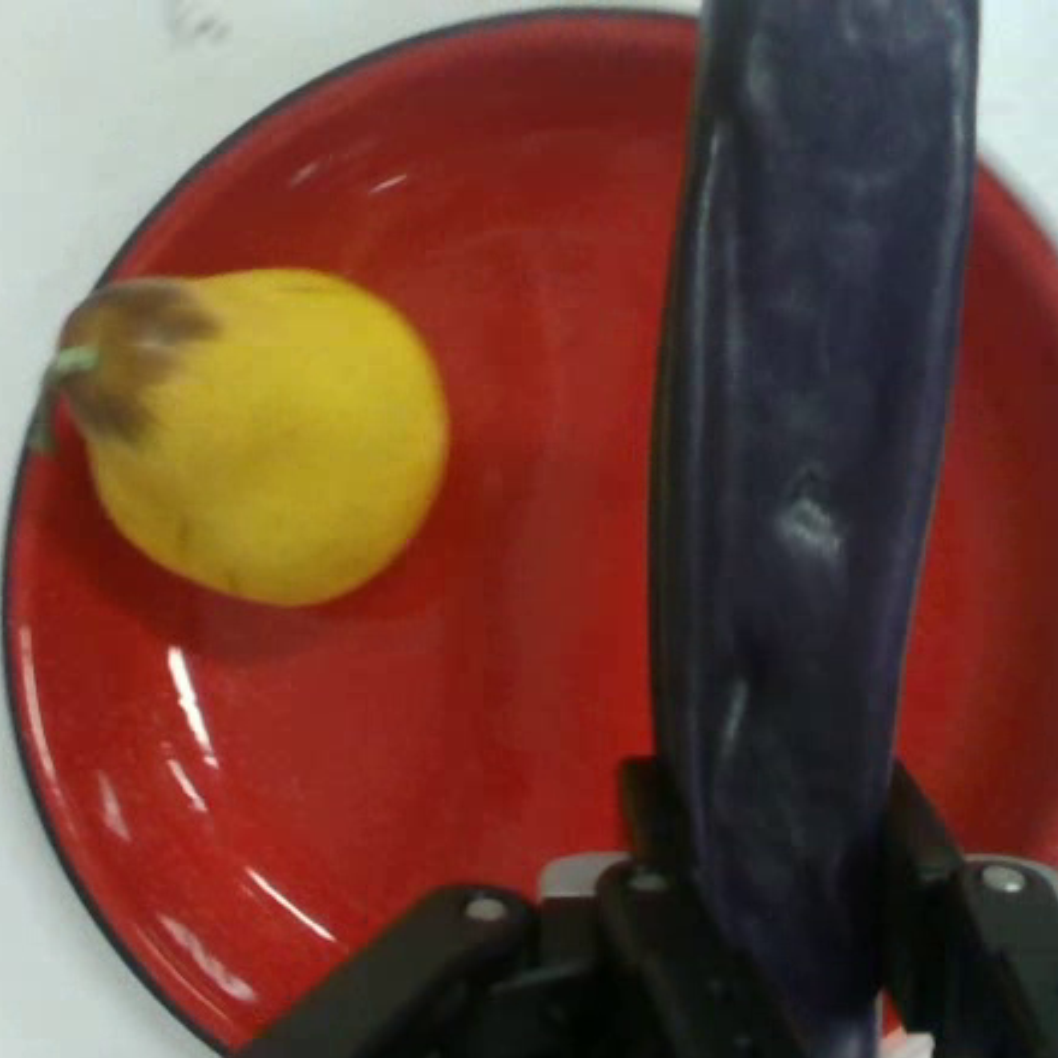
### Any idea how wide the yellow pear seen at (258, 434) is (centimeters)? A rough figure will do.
~8 cm

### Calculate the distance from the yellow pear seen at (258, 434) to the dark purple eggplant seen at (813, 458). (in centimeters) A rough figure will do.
~15 cm

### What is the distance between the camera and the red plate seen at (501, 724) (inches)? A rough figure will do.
~13 in

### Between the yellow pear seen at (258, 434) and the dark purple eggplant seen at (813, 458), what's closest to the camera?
the dark purple eggplant

